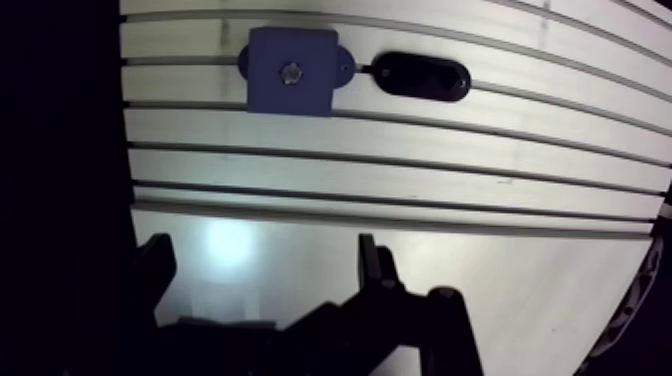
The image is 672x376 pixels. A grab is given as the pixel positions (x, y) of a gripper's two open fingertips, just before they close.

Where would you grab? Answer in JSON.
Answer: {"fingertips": [[415, 108], [429, 43]]}

